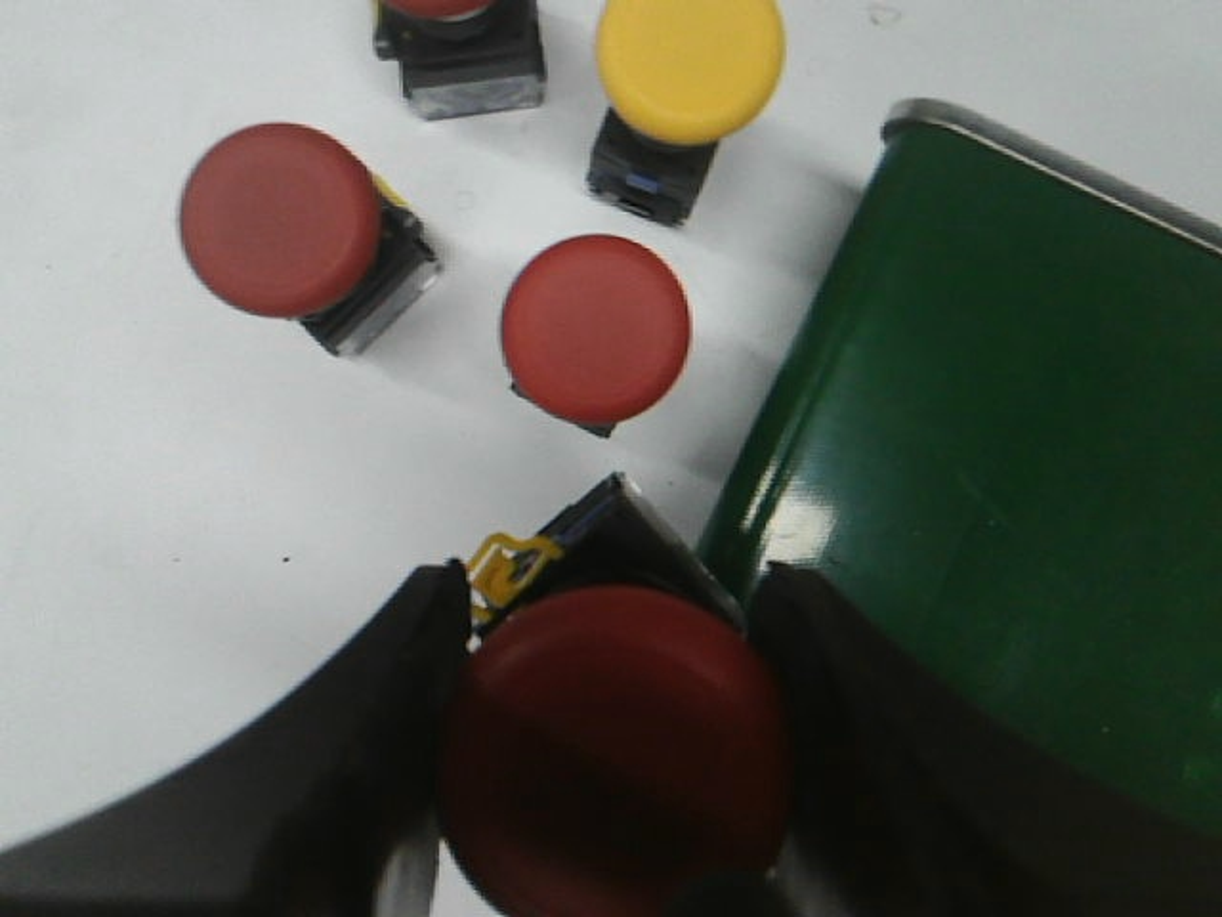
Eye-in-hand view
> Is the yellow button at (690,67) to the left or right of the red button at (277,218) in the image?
Right.
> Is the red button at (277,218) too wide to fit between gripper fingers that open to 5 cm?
No.
